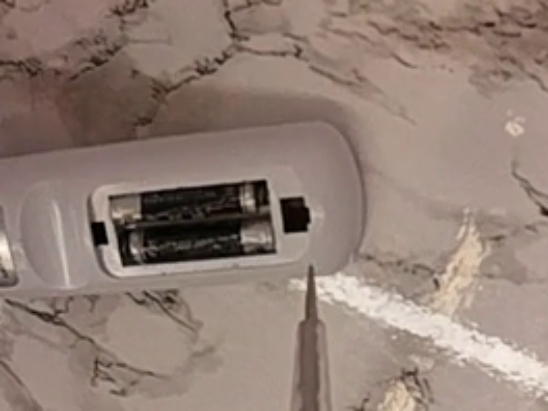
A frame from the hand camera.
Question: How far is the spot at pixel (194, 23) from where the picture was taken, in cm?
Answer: Looks like 21.8 cm.

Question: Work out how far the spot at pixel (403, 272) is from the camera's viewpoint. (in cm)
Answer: The camera is 21.0 cm from the spot at pixel (403, 272).

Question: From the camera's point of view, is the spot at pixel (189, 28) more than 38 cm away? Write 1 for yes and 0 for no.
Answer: 0

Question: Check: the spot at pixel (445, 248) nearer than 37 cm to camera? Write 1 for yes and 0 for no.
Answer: 1

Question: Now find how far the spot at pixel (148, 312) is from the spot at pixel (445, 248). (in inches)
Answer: Around 4.3 in.

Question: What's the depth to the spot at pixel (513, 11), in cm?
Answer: It's about 18.1 cm away.

